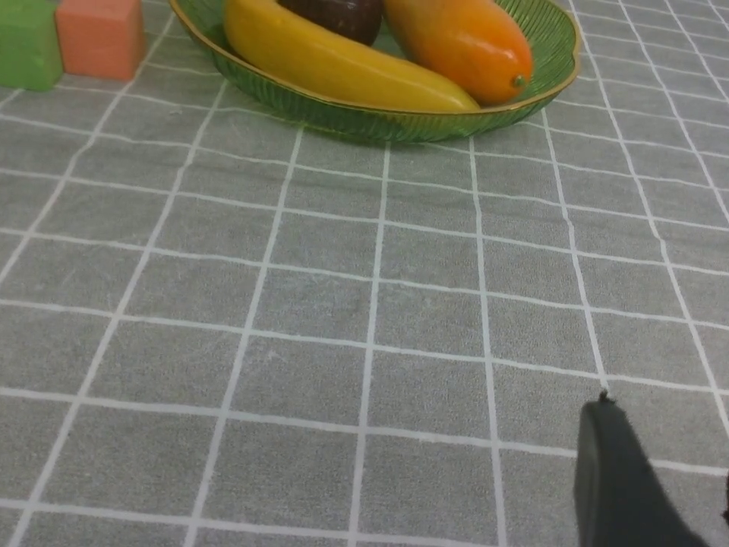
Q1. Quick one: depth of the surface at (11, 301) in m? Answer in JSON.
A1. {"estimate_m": 0.269}

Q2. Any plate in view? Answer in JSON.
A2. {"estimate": true}

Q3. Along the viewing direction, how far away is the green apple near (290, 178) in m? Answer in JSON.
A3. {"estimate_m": null}

